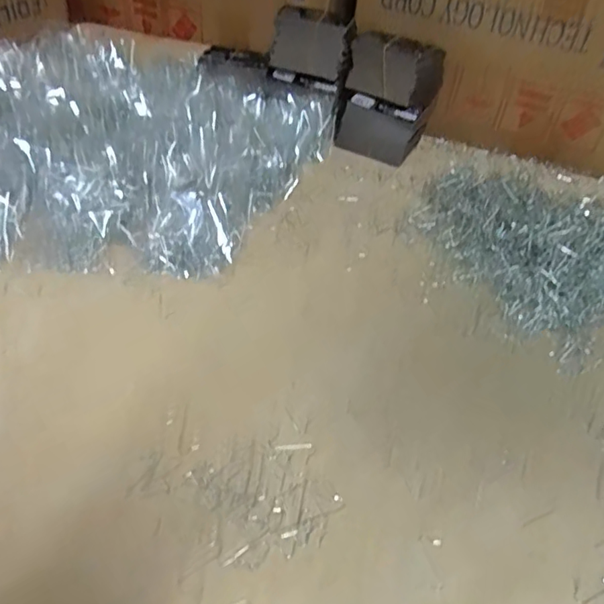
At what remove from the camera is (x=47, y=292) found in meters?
0.497

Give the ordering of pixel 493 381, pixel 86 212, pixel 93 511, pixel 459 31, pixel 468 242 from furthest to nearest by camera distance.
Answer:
pixel 459 31 → pixel 468 242 → pixel 86 212 → pixel 493 381 → pixel 93 511

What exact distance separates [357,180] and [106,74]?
1.180 feet

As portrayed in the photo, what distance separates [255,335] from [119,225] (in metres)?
0.184

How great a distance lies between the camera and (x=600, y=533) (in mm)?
386

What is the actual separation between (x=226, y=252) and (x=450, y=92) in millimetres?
429

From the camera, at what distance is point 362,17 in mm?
725

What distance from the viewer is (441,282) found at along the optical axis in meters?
0.564

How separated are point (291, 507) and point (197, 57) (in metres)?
0.642

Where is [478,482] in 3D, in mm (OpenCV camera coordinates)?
(133, 136, 407)

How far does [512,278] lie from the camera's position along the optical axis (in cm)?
55.5

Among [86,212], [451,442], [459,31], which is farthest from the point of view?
[459,31]

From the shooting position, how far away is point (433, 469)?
41.2cm

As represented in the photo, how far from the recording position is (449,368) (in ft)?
1.585

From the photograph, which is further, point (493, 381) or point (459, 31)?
point (459, 31)

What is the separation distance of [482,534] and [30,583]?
0.293m

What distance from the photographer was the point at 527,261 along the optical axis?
1.840 feet

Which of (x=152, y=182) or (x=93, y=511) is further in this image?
(x=152, y=182)

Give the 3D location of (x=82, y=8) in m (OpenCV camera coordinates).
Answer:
(-0.357, -0.477, 0.876)

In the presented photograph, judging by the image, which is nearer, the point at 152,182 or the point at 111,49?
the point at 152,182

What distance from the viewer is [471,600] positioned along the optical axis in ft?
1.126

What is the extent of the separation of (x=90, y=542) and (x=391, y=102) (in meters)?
0.591

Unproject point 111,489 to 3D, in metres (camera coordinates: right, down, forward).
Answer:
(-0.132, 0.129, 0.372)
